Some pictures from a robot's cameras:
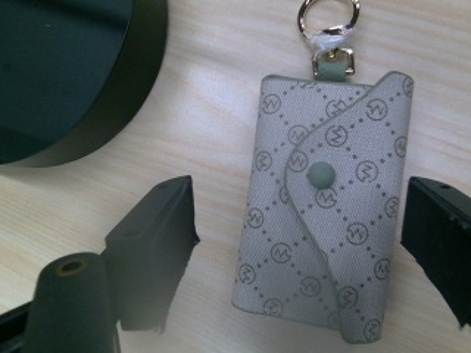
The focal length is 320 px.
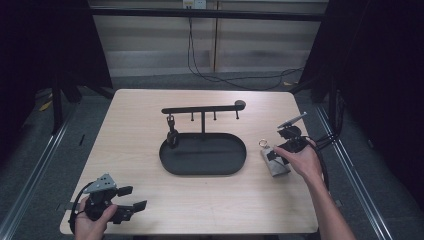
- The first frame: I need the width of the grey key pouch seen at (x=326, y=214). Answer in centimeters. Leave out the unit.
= 6.1
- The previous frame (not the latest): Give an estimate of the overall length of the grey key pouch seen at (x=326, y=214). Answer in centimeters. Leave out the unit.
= 10.0
